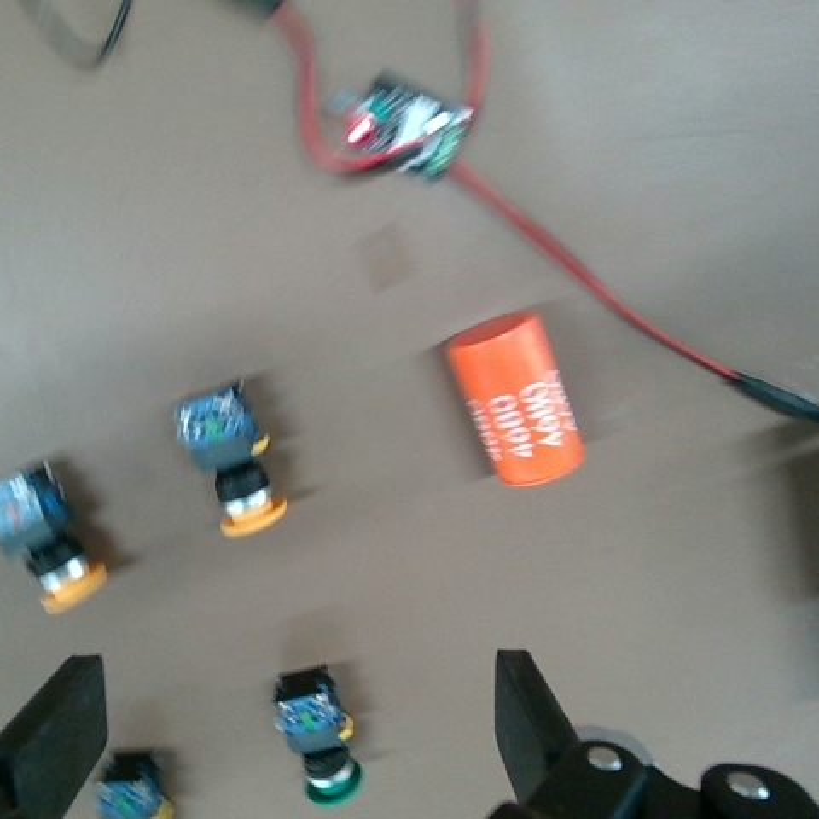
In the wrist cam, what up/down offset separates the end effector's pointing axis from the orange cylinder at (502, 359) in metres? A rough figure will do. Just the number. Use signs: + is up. +0.08
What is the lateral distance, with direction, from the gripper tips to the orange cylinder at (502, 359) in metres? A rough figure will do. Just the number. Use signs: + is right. +0.08
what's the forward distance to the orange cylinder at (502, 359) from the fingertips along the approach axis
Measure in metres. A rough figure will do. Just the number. 0.16
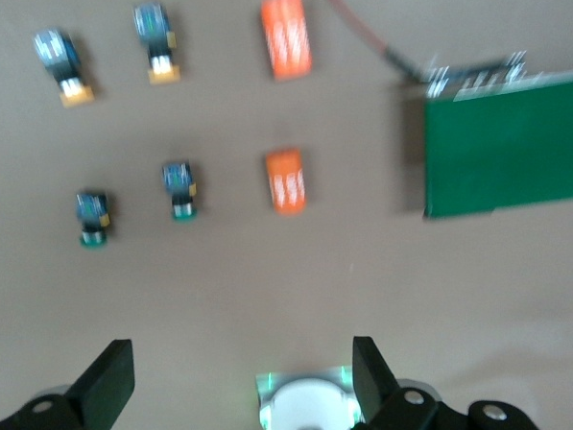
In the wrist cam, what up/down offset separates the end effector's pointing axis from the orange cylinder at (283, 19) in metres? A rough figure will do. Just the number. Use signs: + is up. +0.25
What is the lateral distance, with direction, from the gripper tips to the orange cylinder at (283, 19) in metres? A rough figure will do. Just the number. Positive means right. +0.03
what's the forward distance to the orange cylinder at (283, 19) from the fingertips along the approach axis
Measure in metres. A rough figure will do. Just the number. 0.27
